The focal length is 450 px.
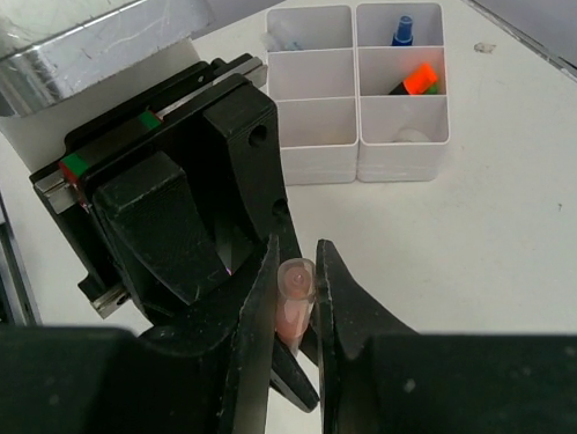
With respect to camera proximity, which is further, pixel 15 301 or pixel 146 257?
pixel 15 301

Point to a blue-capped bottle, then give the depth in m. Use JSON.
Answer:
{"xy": [400, 30], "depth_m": 0.466}

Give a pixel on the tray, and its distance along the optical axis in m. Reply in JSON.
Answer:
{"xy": [318, 164], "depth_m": 0.489}

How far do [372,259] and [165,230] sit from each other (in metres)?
0.368

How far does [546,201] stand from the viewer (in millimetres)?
485

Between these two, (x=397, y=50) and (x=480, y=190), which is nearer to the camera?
(x=397, y=50)

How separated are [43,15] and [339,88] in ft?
1.554

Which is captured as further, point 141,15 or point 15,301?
point 15,301

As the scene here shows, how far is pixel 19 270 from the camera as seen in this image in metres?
0.513

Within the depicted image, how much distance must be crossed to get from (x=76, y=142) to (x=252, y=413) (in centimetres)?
8.6

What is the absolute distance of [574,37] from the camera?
1.916 feet

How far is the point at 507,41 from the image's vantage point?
61.5 centimetres

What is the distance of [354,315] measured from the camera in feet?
0.280

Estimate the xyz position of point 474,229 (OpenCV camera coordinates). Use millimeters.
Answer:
(201, 14, 477)

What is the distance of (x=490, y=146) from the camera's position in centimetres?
52.9

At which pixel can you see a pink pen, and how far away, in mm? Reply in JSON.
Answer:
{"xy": [293, 303], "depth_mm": 141}

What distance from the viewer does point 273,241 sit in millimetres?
142

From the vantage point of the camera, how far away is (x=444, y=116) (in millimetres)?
461

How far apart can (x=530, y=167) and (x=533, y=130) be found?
0.059 m

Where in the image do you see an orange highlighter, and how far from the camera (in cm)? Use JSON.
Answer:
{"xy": [415, 80], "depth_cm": 47.6}

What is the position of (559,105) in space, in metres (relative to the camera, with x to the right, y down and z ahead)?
(0.347, -0.142, 0.550)
